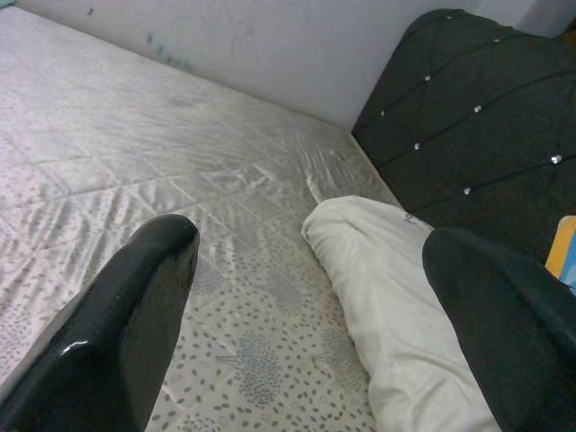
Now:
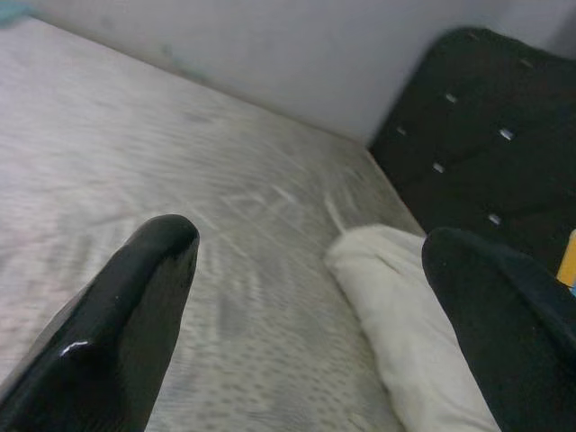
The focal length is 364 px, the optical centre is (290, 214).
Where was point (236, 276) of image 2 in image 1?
[211, 242]
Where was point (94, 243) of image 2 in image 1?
[74, 210]
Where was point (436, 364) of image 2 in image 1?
[392, 311]
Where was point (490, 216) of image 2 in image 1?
[462, 188]
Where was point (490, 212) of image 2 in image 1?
[463, 184]
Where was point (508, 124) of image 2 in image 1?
[480, 100]
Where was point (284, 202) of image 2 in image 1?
[263, 179]
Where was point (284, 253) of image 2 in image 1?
[260, 223]
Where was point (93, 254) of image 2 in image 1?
[72, 219]
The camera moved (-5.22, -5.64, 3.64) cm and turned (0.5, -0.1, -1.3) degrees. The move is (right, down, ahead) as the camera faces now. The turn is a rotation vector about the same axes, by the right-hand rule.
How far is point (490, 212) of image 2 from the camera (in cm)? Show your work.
Same point in image 1: (463, 184)
Lens distortion: small
With the camera's turn undone = (463, 184) rotated by (-0.5, 0.1, 1.3) degrees = (464, 191)
Parallax in x = 464 - 490 = -26 px
Pixels from centre = 464 - 290 = 174 px
Depth = (focal length · move right - pixels from centre · move ahead) / parallax = (364 · (-5.22) - 174 · 3.64) / (-26) = (-1900.08 - 633.36) / (-26) = -2533.44 / (-26) = 97.4 cm
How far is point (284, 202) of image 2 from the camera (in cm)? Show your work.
Same point in image 1: (263, 179)
Lens distortion: small
With the camera's turn undone = (263, 179) rotated by (-0.5, 0.1, 1.3) degrees = (264, 182)
Parallax in x = 264 - 284 = -20 px
Pixels from centre = 264 - 290 = -26 px
Depth = (focal length · move right - pixels from centre · move ahead) / parallax = (364 · (-5.22) - (-26) · 3.64) / (-20) = (-1900.08 - (-94.64)) / (-20) = -1805.44 / (-20) = 90.3 cm
